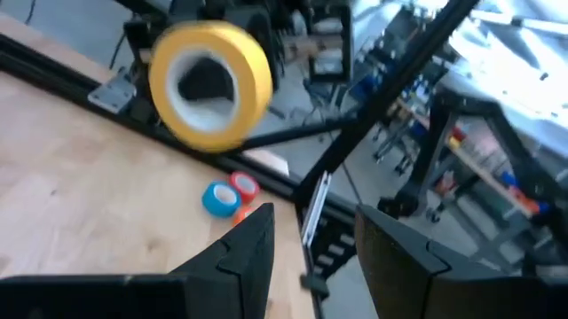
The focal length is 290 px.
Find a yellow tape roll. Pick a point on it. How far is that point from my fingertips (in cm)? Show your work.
Where the fingertips would meet: at (312, 212), depth ≈ 11.0 cm
Yellow tape roll: at (211, 128), depth ≈ 15.6 cm
Forward = object depth - fingertip depth = 15.6 - 11.0 = 4.6 cm
Right of the fingertips ≈ -5.1 cm
Down from the fingertips ≈ -3.8 cm
Distance = √(forward² + right² + down²) = √(4.6² + (-5.1)² + (-3.8)²) = 7.8 cm
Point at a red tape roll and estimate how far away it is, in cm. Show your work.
Pixel: (243, 182)
Edge pixels: (235, 172), (253, 198)
Apparent size = √((253 - 235)² + (198 - 172)²) = 32 px
Actual size ≈ 6.3 cm
Distance = focal length · actual size / apparent size = 290 · 6.3 / 32 = 57.1 cm
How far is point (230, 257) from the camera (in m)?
0.065
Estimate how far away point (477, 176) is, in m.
3.604
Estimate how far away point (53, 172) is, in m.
0.363
